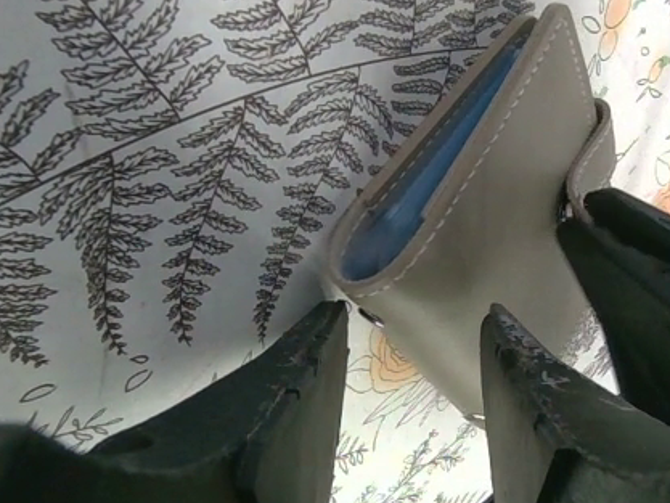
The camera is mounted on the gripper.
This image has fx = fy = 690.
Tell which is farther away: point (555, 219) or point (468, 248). point (555, 219)
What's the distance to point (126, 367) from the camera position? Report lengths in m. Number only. 0.122
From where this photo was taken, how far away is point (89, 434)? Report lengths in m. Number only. 0.123
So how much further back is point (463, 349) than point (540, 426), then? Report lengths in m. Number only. 0.075
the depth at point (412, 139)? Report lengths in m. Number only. 0.140
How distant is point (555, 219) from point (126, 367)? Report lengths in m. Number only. 0.106
